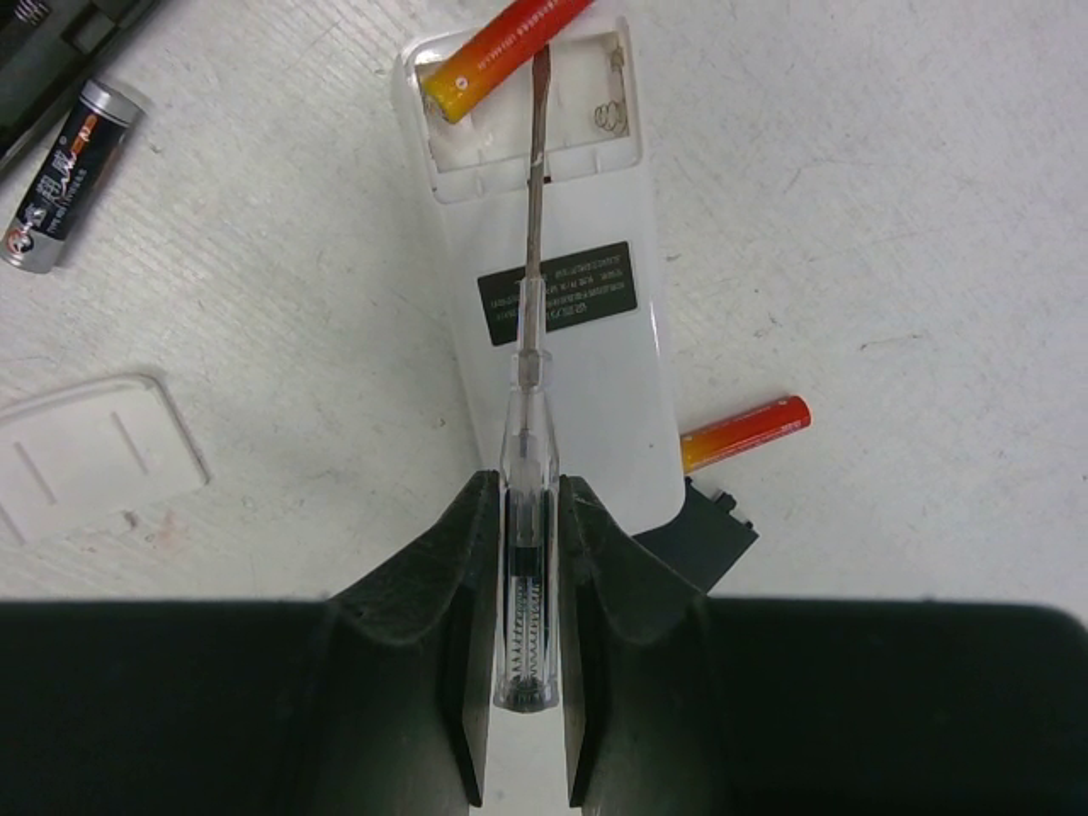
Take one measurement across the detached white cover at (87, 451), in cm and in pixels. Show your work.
Actual size ≈ 3.5 cm
Opposite edges: (68, 387), (108, 517)
Size in pixels = √((108 - 68)² + (517 - 387)²) = 136 px
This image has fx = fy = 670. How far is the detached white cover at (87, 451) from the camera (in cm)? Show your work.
Distance = focal length × actual size / size in pixels = 670 × 3.5 / 136 = 17.2 cm
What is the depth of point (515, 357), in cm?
14.5
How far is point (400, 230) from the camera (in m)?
0.163
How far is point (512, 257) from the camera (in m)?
0.153
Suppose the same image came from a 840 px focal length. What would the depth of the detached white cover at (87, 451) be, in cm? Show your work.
Distance = focal length × actual size / size in pixels = 840 × 3.5 / 136 = 21.6 cm
